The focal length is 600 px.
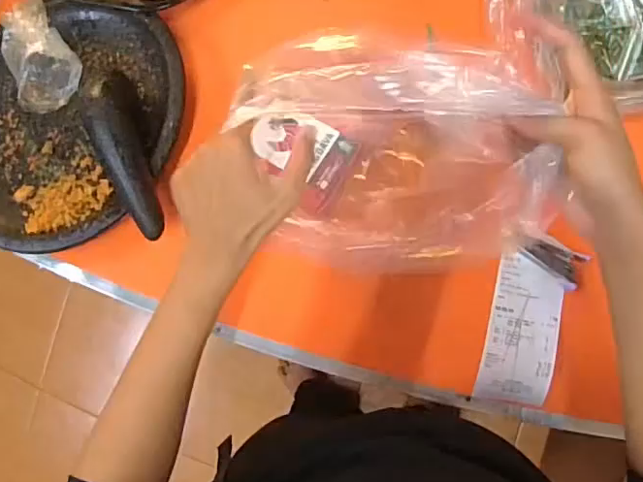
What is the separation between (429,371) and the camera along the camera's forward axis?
2.060 feet

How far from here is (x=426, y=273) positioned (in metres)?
0.637

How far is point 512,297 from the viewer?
621mm

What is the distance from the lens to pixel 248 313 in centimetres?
64.5

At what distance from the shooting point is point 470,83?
0.382m

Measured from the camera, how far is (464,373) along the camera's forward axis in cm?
61.9

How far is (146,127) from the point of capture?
0.654 metres

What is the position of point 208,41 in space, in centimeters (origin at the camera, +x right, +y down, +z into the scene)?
(-14.7, -25.2, 72.7)

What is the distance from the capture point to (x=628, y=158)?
1.100 feet

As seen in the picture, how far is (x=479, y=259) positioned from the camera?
631mm
